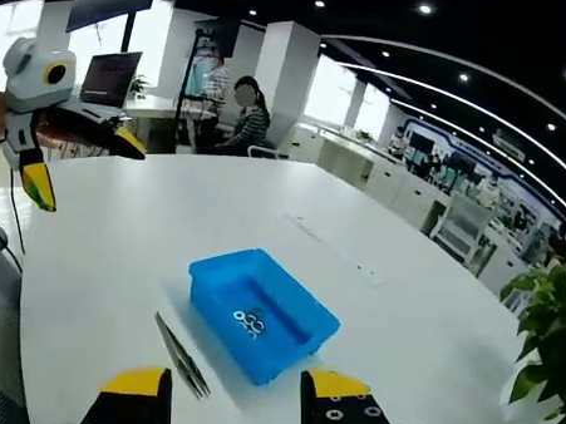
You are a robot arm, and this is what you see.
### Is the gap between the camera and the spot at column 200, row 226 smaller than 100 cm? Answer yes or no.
Yes.

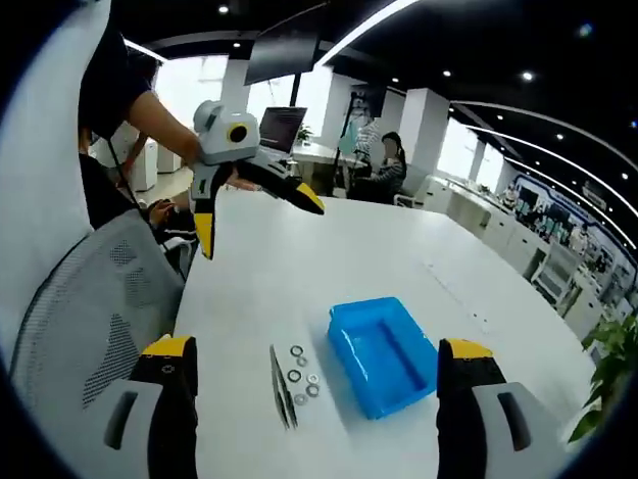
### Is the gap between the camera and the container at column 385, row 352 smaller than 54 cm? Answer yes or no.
Yes.

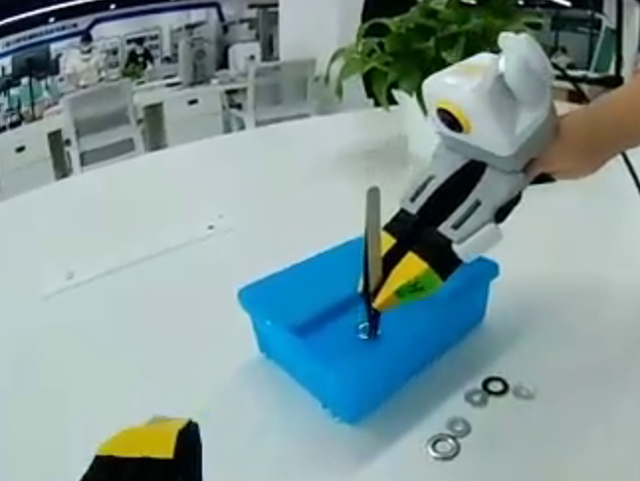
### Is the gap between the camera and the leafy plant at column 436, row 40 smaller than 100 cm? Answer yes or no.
Yes.

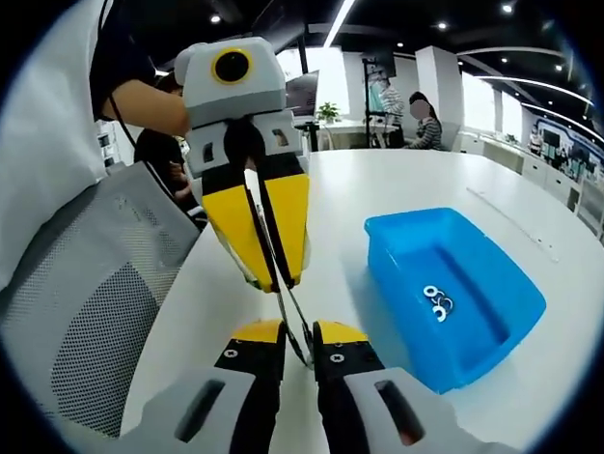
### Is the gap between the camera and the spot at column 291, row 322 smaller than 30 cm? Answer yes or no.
Yes.

